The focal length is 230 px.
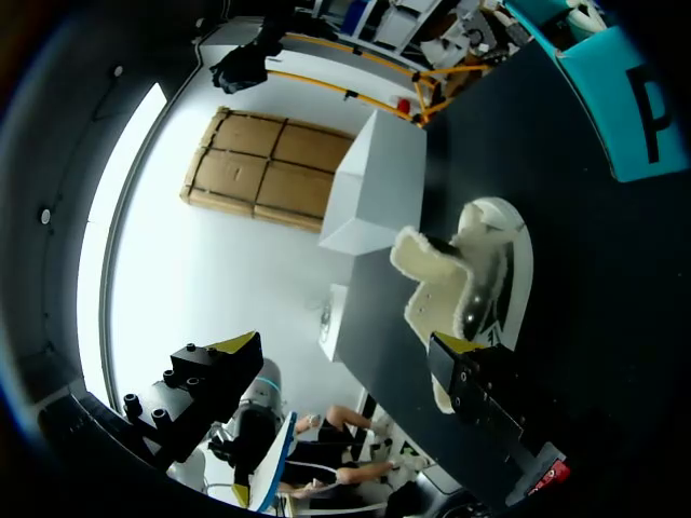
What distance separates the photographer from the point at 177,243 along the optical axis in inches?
51.39

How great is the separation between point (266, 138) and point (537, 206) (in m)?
1.67

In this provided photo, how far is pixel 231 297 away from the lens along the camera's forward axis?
1.41 meters

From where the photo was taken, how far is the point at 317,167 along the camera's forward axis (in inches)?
58.76

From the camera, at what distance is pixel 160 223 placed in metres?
1.26

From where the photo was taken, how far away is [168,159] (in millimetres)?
1275

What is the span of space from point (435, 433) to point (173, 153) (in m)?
2.14

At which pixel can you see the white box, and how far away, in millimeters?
(377, 185), 430 millimeters

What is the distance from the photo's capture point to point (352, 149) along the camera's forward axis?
2.090 feet

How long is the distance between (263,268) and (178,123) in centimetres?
150.6

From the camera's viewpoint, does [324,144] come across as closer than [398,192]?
No

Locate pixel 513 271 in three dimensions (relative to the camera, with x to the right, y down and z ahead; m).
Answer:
(0.165, 0.015, 0.184)

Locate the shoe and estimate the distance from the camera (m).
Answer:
(479, 283), 0.182 m

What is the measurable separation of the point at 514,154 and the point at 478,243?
17.3 cm

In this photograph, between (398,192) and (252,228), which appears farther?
(252,228)

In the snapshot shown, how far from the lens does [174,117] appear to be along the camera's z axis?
1.28 m

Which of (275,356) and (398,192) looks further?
(275,356)

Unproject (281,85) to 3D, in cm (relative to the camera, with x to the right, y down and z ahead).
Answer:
(-59.3, -152.6, 156.0)

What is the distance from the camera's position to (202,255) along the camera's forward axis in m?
1.36
